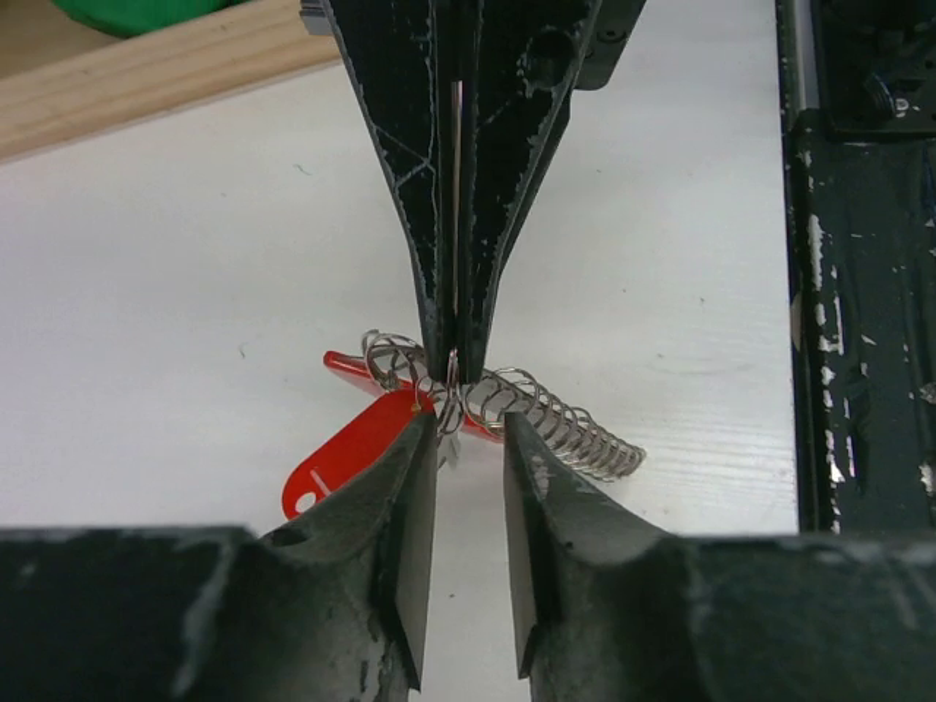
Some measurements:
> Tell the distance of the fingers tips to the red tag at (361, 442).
2.8 centimetres.
